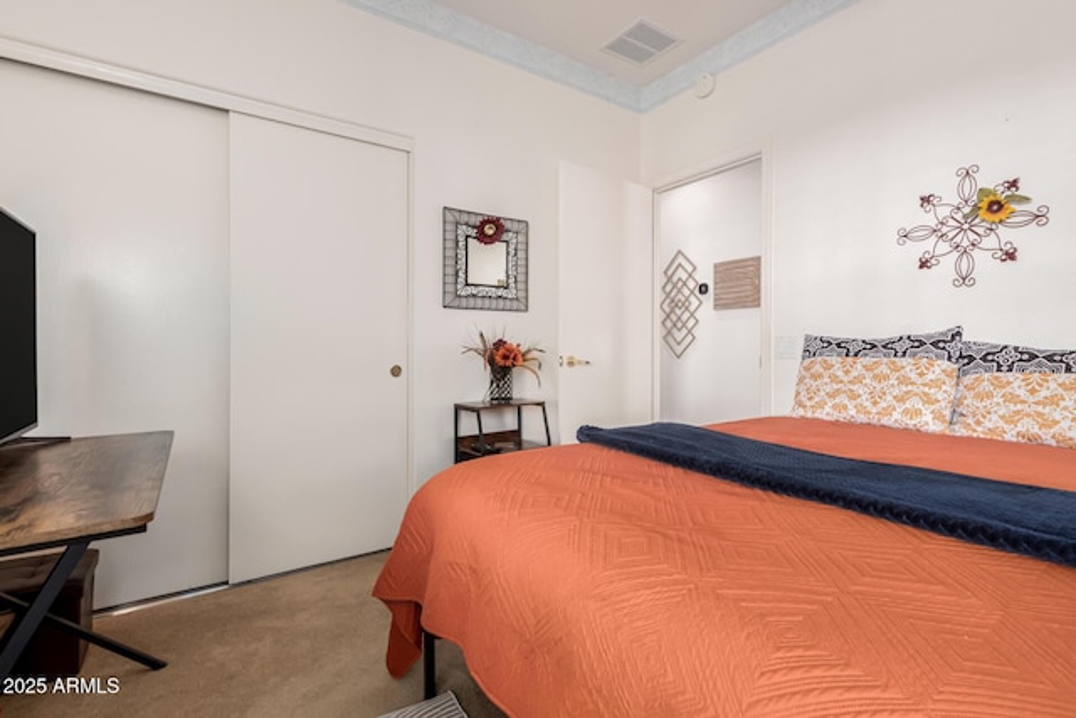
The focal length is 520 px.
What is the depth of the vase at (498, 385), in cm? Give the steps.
Edges: (500, 367), (500, 401)
True span ≈ 19.5 cm
Span in pixels = 401 - 367 = 34 px
Distance from the camera = focal length * true span / span in pixels = 520 * 19.5 / 34 = 298.2 cm
